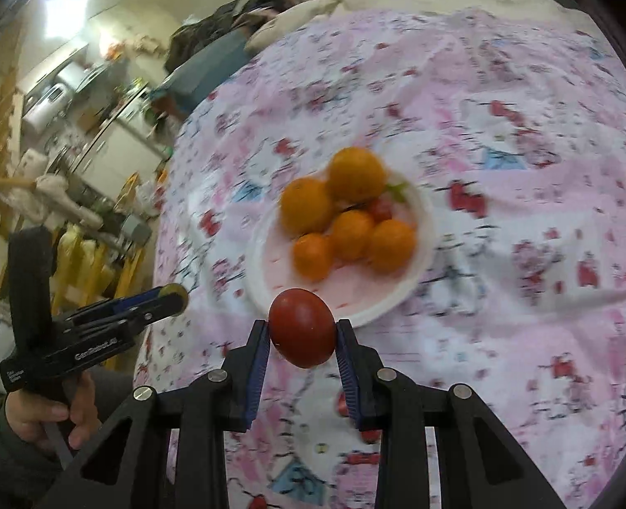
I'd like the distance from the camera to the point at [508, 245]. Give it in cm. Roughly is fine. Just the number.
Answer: 17
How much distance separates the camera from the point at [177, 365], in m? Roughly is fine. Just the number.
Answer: 0.27
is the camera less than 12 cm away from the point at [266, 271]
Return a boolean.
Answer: False
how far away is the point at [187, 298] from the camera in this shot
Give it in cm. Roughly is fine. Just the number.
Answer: 21
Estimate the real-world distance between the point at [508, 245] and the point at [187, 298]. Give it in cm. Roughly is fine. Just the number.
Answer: 29
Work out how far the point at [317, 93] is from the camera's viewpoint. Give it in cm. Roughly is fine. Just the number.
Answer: 37
